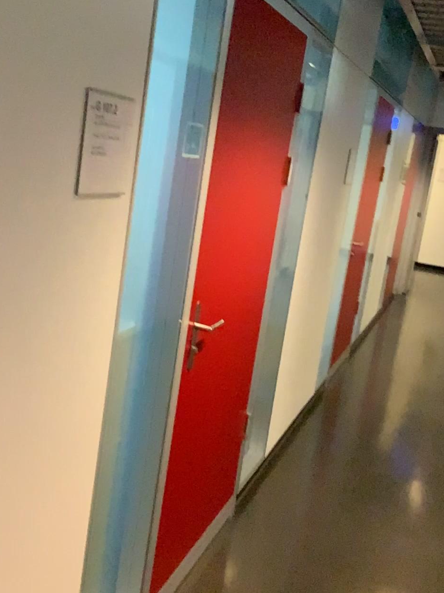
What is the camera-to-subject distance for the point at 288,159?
11.2ft

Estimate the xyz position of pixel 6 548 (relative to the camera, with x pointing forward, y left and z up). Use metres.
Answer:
(1.58, 0.44, -0.52)

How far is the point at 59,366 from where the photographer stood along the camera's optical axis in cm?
165

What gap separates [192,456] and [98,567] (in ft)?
2.02

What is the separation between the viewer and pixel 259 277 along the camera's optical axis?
10.3ft

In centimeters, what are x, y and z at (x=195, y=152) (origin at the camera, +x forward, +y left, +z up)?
(222, 8, 42)

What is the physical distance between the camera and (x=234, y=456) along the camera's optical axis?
340cm

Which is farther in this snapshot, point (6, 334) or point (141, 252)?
point (141, 252)

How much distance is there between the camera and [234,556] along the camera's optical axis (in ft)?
10.2

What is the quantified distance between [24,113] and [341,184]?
3.42 m

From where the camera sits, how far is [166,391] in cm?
243

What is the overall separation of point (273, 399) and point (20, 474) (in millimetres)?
2513

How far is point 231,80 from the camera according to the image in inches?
92.1

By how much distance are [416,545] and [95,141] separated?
8.52 feet

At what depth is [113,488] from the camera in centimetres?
234

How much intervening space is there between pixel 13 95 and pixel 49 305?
454 mm

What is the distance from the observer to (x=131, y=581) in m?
2.50

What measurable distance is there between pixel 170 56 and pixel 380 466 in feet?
9.33

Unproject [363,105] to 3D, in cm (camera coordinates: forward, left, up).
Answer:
(458, -86, 116)
